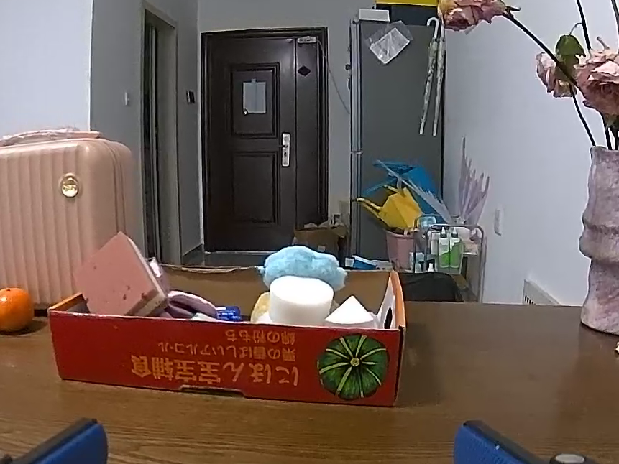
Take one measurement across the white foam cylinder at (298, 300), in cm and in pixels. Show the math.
Physical size ~ 5.8 cm
Endpoints: (269, 298), (332, 304)
Size in the image = sqrt((332 - 269)**2 + (304 - 298)**2) = 63 px
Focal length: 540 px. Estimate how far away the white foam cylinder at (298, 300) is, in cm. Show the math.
Depth = focal length * physical size / size in the image = 540 * 5.8 / 63 = 49.7 cm
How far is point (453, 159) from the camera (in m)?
2.736
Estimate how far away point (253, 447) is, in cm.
39.0
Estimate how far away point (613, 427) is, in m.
0.389
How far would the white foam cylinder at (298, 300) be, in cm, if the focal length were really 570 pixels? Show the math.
Depth = focal length * physical size / size in the image = 570 * 5.8 / 63 = 52.5 cm
